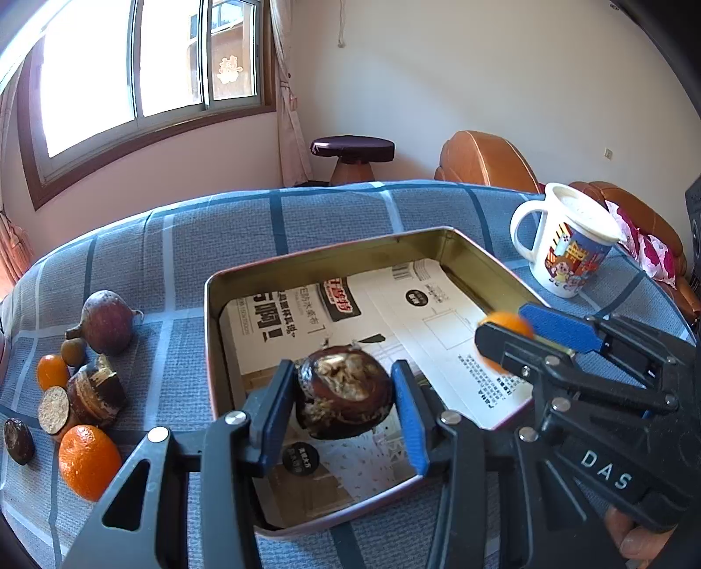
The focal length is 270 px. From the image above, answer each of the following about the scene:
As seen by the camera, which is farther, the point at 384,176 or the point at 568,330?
the point at 384,176

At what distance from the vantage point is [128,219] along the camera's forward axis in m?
0.206

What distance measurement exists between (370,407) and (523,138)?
254.7 centimetres

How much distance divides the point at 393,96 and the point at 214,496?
2.417 m

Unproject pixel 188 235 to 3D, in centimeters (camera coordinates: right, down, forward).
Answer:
(-13.7, -5.7, 20.5)

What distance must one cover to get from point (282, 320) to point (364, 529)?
0.143 meters

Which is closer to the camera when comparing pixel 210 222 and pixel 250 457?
pixel 250 457

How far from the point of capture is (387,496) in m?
0.071

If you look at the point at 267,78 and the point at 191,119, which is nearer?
the point at 191,119

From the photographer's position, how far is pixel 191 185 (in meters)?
1.209

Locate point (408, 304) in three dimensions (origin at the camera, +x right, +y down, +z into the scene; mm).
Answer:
(51, 4, 205)

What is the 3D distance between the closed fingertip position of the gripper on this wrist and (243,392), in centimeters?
6.5

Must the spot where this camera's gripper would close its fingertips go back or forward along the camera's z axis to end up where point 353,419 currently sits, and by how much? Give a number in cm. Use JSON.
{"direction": "back", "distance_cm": 3.4}

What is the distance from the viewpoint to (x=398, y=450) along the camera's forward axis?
123 mm

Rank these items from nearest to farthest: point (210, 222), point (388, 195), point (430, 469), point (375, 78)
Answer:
1. point (430, 469)
2. point (210, 222)
3. point (388, 195)
4. point (375, 78)

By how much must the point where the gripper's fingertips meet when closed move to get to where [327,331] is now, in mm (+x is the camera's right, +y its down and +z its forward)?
(-11, -13, 53)

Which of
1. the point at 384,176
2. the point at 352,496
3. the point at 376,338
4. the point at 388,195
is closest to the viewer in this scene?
the point at 352,496

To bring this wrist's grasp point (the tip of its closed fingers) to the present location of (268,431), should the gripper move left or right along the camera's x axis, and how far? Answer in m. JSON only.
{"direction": "left", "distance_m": 0.023}

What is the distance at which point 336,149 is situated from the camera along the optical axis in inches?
62.23

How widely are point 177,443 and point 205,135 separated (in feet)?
5.396

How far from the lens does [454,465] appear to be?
0.056 metres

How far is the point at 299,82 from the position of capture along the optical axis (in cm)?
174.0

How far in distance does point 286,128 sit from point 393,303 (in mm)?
2164

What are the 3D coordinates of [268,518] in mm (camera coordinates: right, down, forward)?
(-36, 106, 94)

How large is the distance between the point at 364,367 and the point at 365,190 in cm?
19.3

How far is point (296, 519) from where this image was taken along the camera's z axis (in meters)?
0.095

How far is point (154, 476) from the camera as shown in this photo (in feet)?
0.150
